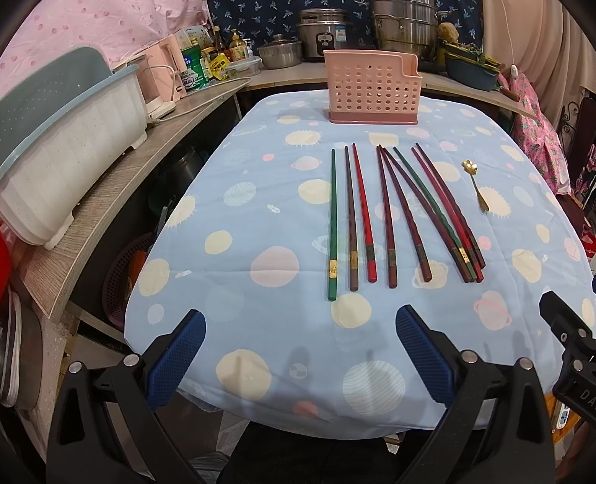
**Question:** Pick the farther one: the surface at 383,345 or the surface at 388,189.
**Answer:** surface at 388,189

**Question:** I need to know if the surface at 223,156 is closer than 90 cm to the camera. (yes/no)
**Answer:** Yes

**Question:** Please tell me the depth of the surface at 154,129 as seen from the camera. Use cm. Number only.
**Answer:** 44.6

**Question:** How much further from the camera does the surface at 363,215 appear to be than the surface at 466,341? Use cm. Number only.
**Answer:** 10.0

